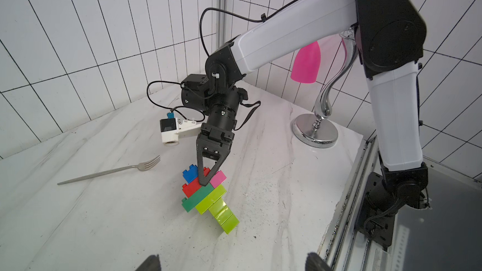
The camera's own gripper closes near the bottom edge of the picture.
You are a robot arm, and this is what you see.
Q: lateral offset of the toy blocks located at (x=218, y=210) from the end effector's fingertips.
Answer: Left: 1.9 centimeters
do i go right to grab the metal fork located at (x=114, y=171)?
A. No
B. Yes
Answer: A
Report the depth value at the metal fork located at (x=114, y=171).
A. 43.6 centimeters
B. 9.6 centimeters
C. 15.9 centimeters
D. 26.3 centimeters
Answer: A
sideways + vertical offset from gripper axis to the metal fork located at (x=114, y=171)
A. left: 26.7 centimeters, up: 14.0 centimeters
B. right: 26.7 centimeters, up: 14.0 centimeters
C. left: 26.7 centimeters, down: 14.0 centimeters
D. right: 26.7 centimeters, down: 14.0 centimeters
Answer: C
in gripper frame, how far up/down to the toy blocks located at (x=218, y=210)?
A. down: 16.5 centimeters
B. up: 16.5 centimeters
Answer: A
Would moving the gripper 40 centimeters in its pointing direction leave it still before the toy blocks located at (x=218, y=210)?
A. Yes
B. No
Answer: B
